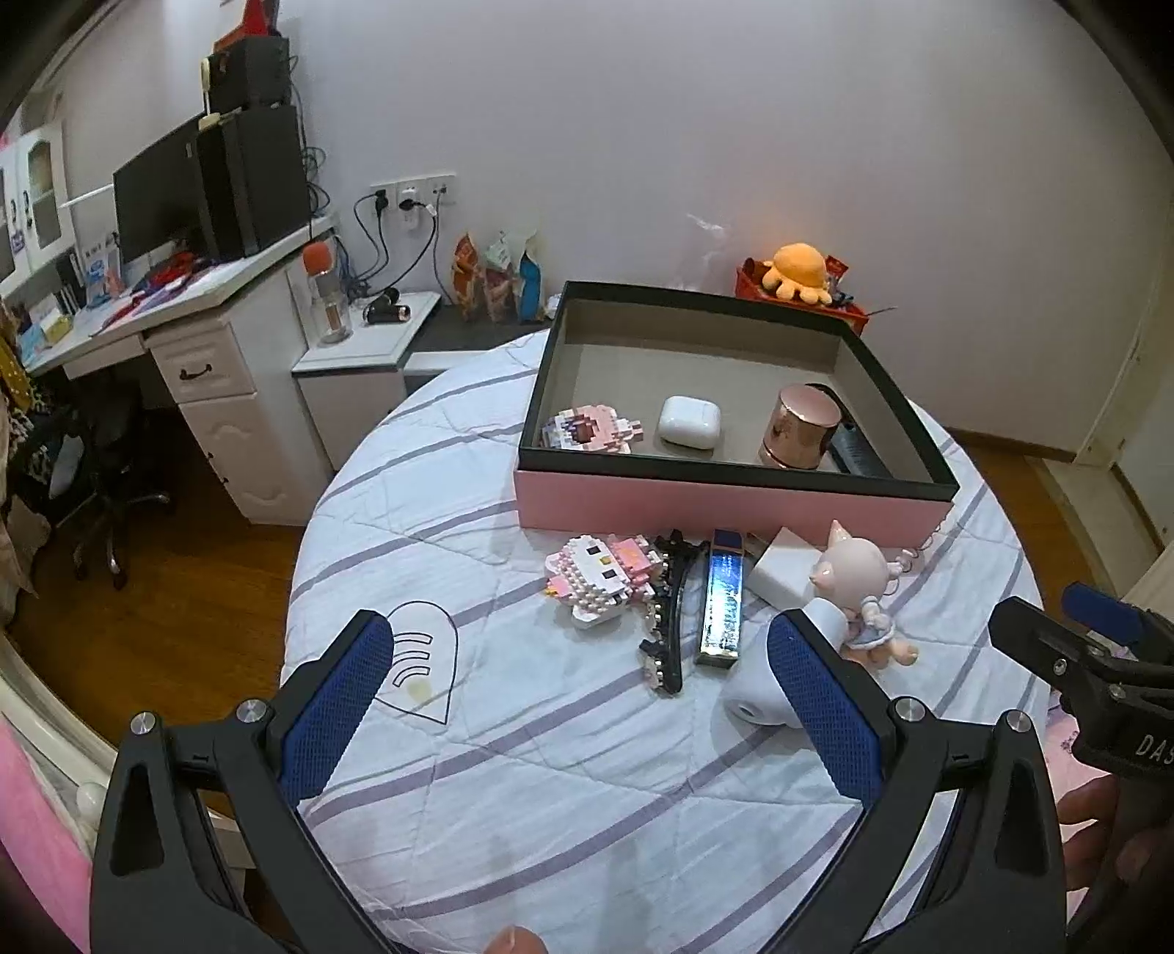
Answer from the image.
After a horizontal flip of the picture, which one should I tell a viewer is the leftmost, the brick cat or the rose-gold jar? The rose-gold jar.
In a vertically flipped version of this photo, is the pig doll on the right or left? Right.
